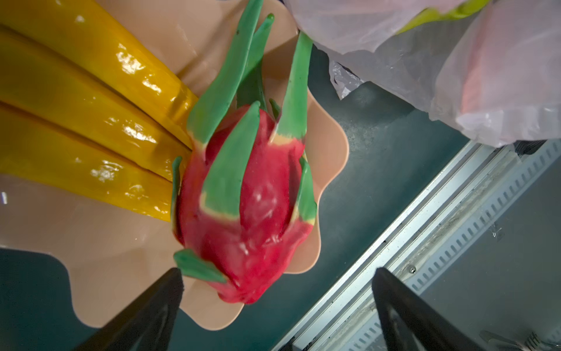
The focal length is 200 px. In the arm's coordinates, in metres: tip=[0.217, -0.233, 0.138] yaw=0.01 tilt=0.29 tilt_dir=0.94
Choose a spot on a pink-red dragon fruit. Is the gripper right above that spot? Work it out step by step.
Pink-red dragon fruit: at (252, 206)
Spot straight below the gripper: (272, 255)
Error right in the image ≈ -0.011 m
Error up in the image ≈ 0.029 m
Image right, in the arm's axes = (cos(yaw), sin(yaw)) = (cos(0.01), sin(0.01)) = (1.000, 0.010)
Image up, in the arm's axes = (-sin(yaw), cos(yaw)) = (-0.010, 1.000)
Move = error right · image right + error up · image up = -0.011 · (1.000, 0.010) + 0.029 · (-0.010, 1.000) = (-0.011, 0.029) m
Target = tip + move = (0.217, -0.233) + (-0.011, 0.029) = (0.206, -0.204) m
Length of the move = √((-0.011)² + 0.029²) = 0.031 m
Lined up (within 0.02 m)? 0.031 ≥ 0.02, so no
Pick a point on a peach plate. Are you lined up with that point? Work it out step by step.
Peach plate: at (106, 258)
Spot straight below the gripper: (272, 255)
Error right in the image ≈ -0.133 m
Error up in the image ≈ -0.035 m
Image right, in the arm's axes = (cos(yaw), sin(yaw)) = (cos(0.01), sin(0.01)) = (1.000, 0.010)
Image up, in the arm's axes = (-sin(yaw), cos(yaw)) = (-0.010, 1.000)
Move = error right · image right + error up · image up = -0.133 · (1.000, 0.010) + (-0.035) · (-0.010, 1.000) = (-0.133, -0.036) m
Target = tip + move = (0.217, -0.233) + (-0.133, -0.036) = (0.084, -0.269) m
Length of the move = √((-0.133)² + (-0.036)²) = 0.138 m
Lined up (within 0.02 m)? 0.138 ≥ 0.02, so no
